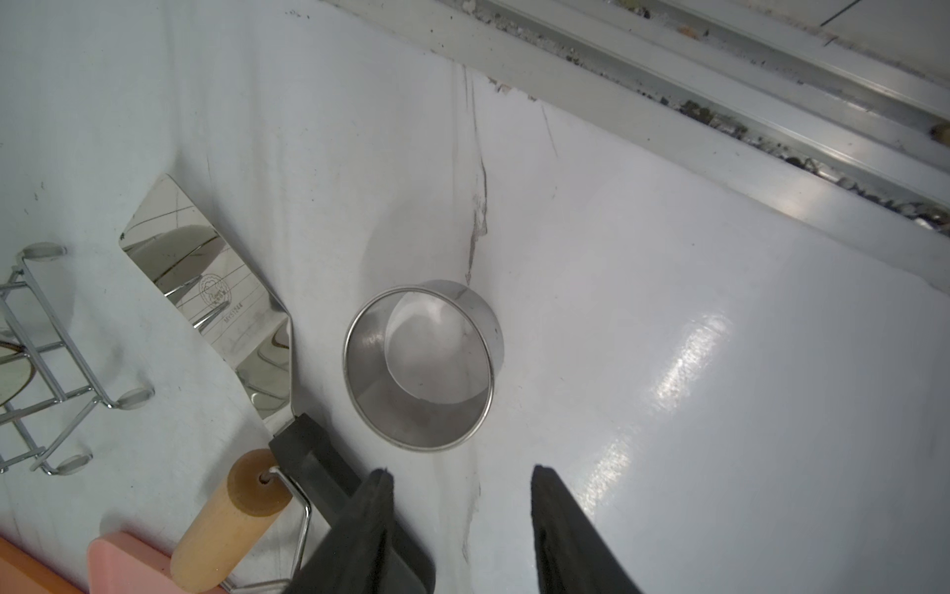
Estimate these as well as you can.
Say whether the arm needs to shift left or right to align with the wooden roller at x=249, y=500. left
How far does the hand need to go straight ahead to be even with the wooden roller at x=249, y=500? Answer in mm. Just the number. 56
